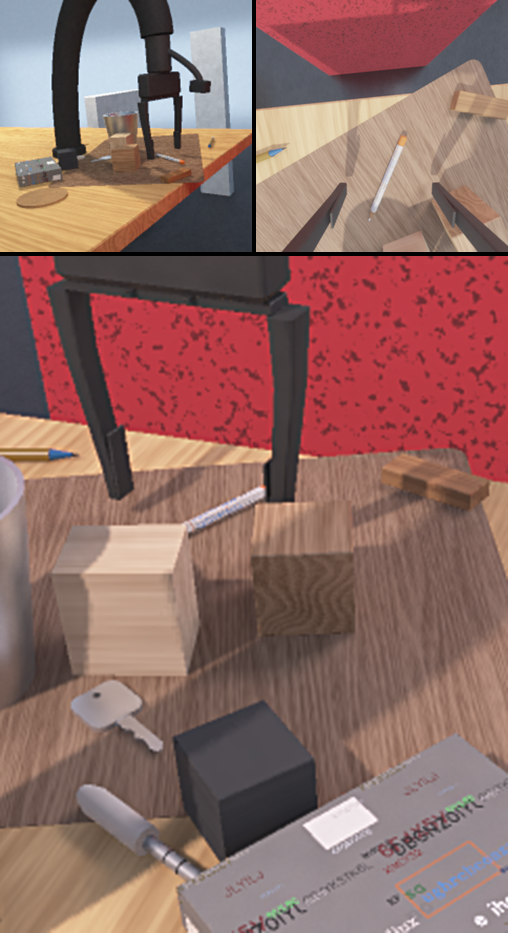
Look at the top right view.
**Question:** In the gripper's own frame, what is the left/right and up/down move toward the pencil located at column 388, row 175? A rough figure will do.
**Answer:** Left: 0 cm, up: 1 cm

